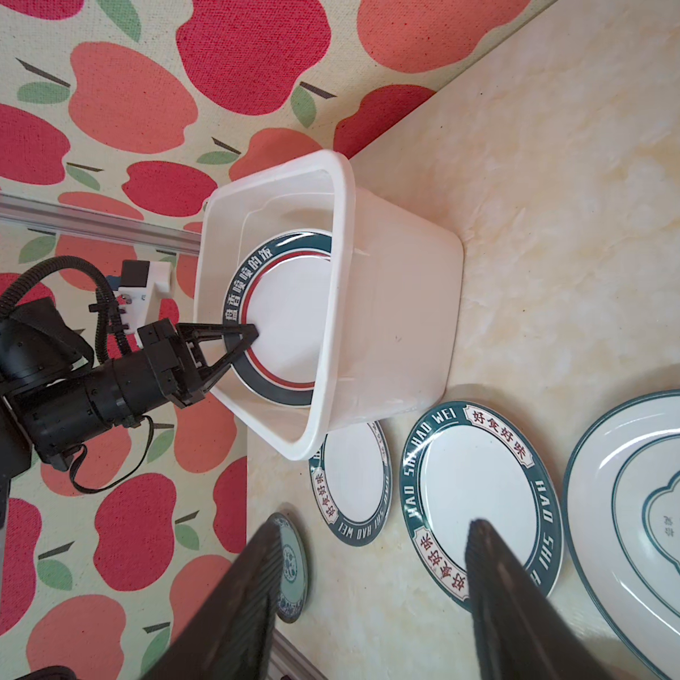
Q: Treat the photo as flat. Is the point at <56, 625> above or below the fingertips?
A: Below.
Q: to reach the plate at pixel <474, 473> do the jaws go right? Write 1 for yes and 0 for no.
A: 1
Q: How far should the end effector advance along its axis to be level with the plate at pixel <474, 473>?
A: About 21.2 centimetres.
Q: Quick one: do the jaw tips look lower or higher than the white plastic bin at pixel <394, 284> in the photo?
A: Lower.
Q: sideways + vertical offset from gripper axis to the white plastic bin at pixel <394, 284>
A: Right by 2.2 centimetres and down by 3.0 centimetres.
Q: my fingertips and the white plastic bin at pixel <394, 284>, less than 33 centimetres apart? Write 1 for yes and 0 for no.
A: 1
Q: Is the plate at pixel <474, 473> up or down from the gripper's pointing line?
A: Down.
